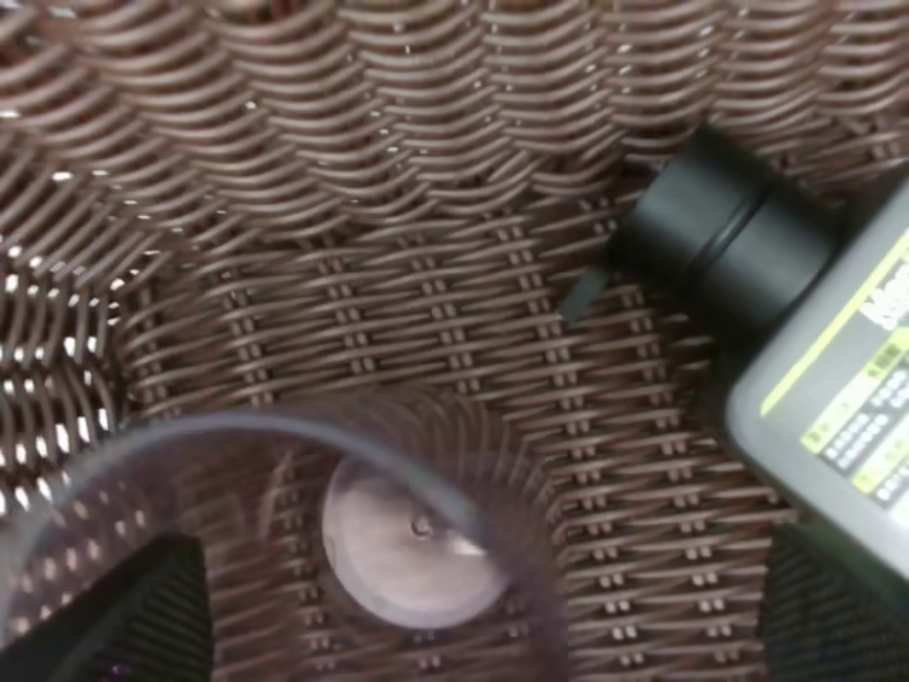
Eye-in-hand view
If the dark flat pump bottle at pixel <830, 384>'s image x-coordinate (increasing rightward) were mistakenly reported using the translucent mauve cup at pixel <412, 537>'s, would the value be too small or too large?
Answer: Too small
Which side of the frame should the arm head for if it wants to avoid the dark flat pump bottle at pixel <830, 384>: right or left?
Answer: Left
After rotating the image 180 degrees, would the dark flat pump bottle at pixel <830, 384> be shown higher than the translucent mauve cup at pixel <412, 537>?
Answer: No
